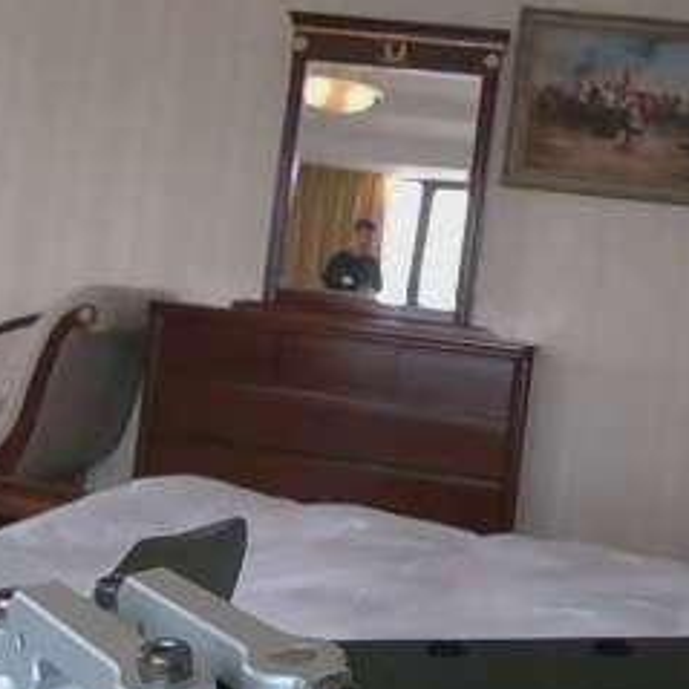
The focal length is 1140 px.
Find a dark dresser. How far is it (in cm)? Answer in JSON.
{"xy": [361, 407], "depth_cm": 329.3}
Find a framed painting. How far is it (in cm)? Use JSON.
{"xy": [629, 108], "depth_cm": 368.7}
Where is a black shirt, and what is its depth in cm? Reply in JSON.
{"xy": [347, 272], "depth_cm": 374.4}
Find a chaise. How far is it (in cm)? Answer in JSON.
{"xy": [21, 396], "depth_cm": 311.9}
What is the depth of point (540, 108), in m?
3.714
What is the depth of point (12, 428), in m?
3.116
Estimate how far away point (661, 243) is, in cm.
366.9
